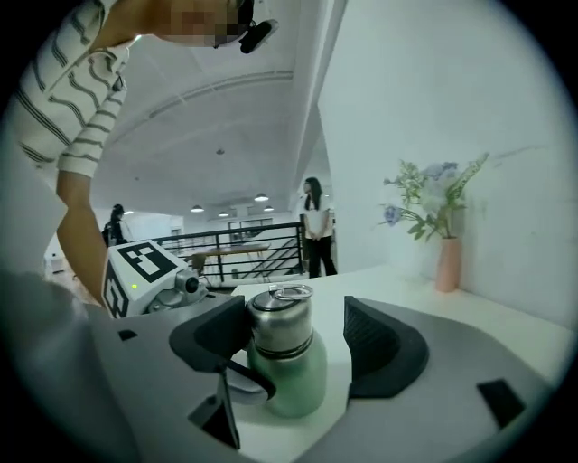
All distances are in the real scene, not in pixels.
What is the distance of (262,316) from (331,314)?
10.36 inches

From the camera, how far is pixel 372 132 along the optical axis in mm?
459

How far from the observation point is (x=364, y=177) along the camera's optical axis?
598 millimetres

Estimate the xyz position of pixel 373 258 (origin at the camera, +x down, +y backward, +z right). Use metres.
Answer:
(0.127, -0.592, 0.402)

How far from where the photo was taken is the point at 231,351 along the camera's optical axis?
2.37 inches

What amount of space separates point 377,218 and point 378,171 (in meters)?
0.204

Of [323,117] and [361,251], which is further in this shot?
[323,117]

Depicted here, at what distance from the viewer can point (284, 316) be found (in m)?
0.072

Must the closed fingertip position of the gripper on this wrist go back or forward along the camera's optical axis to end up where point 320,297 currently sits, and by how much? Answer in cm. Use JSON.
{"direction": "forward", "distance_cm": 24.3}

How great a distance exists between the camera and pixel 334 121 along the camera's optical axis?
2.619ft

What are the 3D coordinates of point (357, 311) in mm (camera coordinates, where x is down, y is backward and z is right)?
(47, -69, 40)

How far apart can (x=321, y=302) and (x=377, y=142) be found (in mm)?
636

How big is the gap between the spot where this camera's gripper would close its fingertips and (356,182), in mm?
761

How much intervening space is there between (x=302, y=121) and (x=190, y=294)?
2.061m

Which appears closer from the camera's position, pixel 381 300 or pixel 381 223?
pixel 381 300

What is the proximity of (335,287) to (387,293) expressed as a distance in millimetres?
153

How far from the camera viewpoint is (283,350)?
6.9 cm

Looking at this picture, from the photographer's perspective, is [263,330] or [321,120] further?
[321,120]

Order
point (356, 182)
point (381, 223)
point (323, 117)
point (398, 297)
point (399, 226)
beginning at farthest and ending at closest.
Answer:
1. point (323, 117)
2. point (356, 182)
3. point (381, 223)
4. point (399, 226)
5. point (398, 297)

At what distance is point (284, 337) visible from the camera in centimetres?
6.9

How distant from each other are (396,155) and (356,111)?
15.21 inches

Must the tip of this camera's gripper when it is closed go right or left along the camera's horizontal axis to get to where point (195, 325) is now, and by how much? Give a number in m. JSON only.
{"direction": "left", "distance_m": 0.033}

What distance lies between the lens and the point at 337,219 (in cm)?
102.7

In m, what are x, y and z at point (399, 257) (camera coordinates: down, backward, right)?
(0.094, -0.421, 0.405)

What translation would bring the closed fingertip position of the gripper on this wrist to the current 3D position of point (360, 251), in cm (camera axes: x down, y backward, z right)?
(5.9, -60.3, 40.3)

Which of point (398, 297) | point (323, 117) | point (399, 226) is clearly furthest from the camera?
point (323, 117)

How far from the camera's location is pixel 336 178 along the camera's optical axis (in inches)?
37.65
